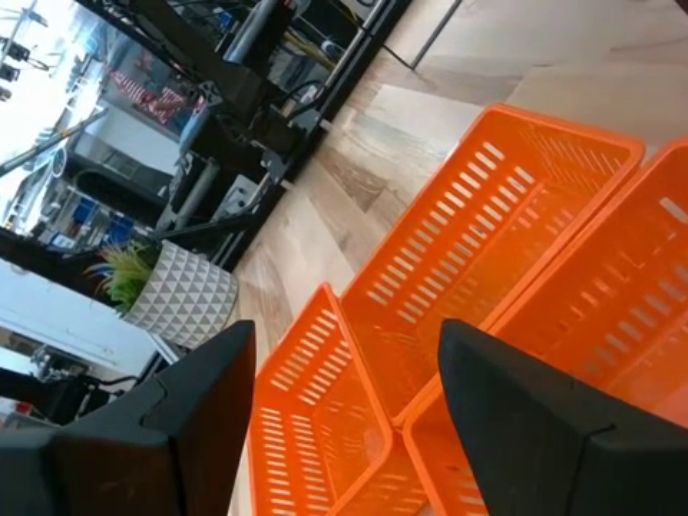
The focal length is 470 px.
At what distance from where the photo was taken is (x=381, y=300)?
31.9cm

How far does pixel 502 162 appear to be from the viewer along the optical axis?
0.292 metres

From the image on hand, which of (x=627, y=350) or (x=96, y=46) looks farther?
(x=96, y=46)

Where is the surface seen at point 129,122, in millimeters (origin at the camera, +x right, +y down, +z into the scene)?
(-1697, -1072, 3561)

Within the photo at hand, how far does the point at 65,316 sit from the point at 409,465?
3856 mm

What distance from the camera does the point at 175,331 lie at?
684mm

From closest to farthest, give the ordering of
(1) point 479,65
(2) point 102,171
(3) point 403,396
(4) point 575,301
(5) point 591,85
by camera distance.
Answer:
(4) point 575,301
(3) point 403,396
(5) point 591,85
(1) point 479,65
(2) point 102,171

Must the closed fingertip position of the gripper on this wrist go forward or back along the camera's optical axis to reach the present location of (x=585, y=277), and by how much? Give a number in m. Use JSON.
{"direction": "forward", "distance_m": 0.081}

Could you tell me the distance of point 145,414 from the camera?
0.062 m

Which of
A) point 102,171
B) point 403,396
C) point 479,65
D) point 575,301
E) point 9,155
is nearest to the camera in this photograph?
point 575,301

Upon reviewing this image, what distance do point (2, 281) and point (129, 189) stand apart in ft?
6.496

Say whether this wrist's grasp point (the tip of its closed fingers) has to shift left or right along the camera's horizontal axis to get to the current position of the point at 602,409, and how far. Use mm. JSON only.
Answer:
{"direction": "right", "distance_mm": 35}

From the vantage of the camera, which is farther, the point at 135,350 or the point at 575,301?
the point at 135,350

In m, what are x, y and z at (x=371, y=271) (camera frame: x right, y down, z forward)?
(0.018, 0.009, 0.312)

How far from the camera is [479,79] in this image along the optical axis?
0.438 metres

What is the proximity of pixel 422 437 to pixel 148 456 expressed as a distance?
17.4 centimetres

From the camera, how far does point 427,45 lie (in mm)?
580

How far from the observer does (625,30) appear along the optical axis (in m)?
0.313

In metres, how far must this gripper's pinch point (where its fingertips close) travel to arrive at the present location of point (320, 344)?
0.247

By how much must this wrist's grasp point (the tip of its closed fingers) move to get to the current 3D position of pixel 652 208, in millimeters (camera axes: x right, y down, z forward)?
(112, -38, 72)

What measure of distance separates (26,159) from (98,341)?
1484 millimetres

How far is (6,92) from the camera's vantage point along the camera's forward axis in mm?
3148

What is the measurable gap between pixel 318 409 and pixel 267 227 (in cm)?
46.5

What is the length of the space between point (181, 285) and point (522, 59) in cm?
51.3

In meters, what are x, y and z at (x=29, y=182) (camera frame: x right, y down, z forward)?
(-2.393, -0.573, 3.348)

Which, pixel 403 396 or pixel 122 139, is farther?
pixel 122 139

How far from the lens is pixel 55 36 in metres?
3.183
